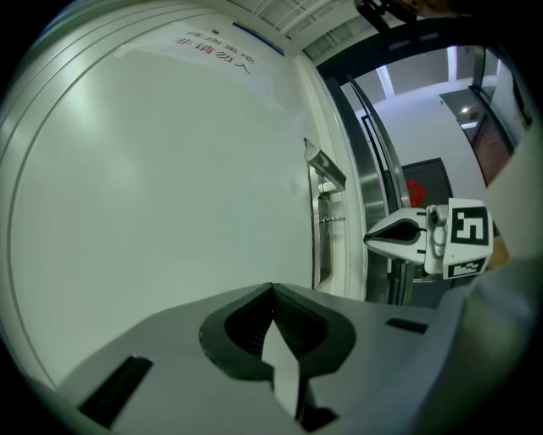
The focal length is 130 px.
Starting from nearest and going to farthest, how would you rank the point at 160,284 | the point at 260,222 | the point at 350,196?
1. the point at 160,284
2. the point at 260,222
3. the point at 350,196

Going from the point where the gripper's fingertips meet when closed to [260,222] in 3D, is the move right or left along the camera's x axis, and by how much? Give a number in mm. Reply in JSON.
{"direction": "left", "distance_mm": 25}

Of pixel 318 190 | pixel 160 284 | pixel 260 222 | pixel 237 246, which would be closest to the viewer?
pixel 160 284

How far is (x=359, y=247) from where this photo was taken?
29.8 centimetres

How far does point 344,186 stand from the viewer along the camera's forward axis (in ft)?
0.72

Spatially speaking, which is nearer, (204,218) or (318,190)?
(204,218)

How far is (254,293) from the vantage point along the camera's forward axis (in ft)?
0.28

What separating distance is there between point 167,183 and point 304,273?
229 millimetres

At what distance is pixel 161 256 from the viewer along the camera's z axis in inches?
3.51

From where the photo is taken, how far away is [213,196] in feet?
0.42

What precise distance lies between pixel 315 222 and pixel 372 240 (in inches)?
4.30

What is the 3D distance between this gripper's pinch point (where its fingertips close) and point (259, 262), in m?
0.05

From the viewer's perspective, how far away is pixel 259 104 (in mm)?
193

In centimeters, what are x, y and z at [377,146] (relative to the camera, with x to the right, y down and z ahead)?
(117.8, -81.3, 110.2)

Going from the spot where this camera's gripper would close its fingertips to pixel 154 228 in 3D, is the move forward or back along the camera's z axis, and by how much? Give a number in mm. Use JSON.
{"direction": "back", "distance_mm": 21}

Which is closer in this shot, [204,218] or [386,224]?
[204,218]

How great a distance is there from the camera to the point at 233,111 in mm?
156

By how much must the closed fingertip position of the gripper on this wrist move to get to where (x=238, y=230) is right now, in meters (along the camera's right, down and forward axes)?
(-0.047, -0.039, 0.033)

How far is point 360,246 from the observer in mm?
301

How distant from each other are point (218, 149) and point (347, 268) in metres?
0.34

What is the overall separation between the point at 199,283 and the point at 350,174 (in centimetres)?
42.1

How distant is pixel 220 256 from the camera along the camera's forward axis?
125 mm

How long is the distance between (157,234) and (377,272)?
0.66m

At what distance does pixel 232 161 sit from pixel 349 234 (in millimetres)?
297

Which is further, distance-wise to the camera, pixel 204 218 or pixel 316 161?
pixel 316 161

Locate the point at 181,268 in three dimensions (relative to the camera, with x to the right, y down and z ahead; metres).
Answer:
(-0.084, 0.046, 0.099)

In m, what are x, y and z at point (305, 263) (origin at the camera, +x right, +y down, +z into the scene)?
(0.057, 0.081, 0.215)
